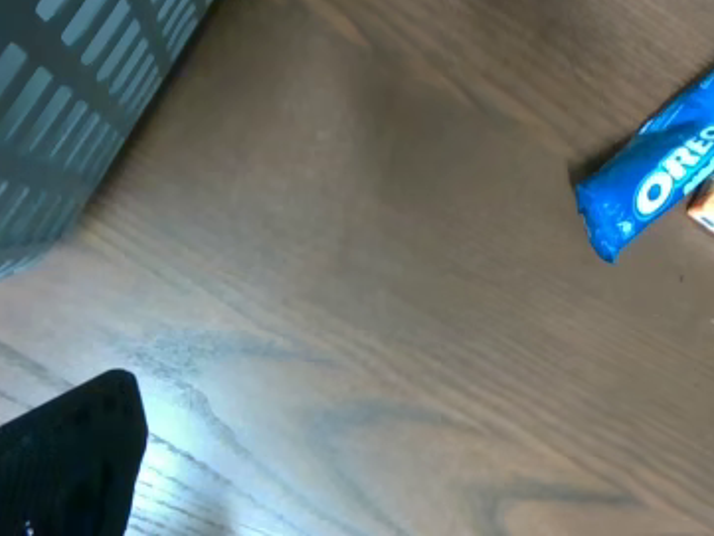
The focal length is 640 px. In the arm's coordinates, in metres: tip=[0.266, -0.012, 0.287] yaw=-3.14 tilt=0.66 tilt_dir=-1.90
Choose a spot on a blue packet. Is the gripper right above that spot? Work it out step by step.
Blue packet: at (685, 143)
Spot straight below the gripper: (316, 314)
Error right in the picture ≈ 0.224 m
Error up in the picture ≈ 0.110 m
Picture right, in the arm's axes = (cos(yaw), sin(yaw)) = (cos(-3.14), sin(-3.14)) = (-1.000, -0.002)
Picture up, in the arm's axes = (-sin(yaw), cos(yaw)) = (0.002, -1.000)
Move = error right · picture right + error up · picture up = 0.224 · (-1.000, -0.002) + 0.110 · (0.002, -1.000) = (-0.224, -0.110) m
Goal = tip + move = (0.266, -0.012) + (-0.224, -0.110) = (0.042, -0.122) m
Distance to move = √((-0.224)² + (-0.110)²) = 0.250 m
Lined up (within 0.02 m)? 0.250 ≥ 0.02, so no
